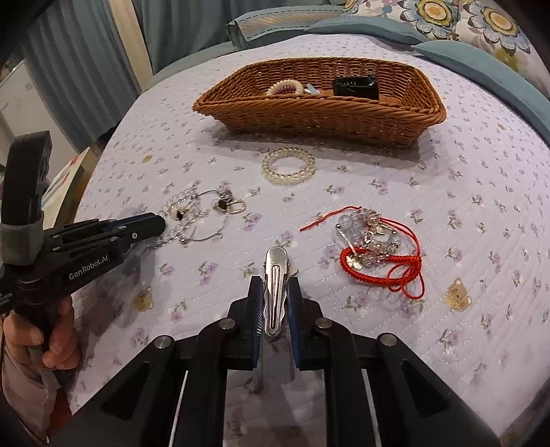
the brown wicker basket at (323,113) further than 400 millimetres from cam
no

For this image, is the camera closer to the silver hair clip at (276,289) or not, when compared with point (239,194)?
yes

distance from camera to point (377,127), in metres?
0.165 metres

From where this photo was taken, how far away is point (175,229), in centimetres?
17.8 centimetres

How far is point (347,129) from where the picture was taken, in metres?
0.188 metres

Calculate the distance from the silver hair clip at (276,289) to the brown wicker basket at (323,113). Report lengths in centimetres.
15.9 centimetres

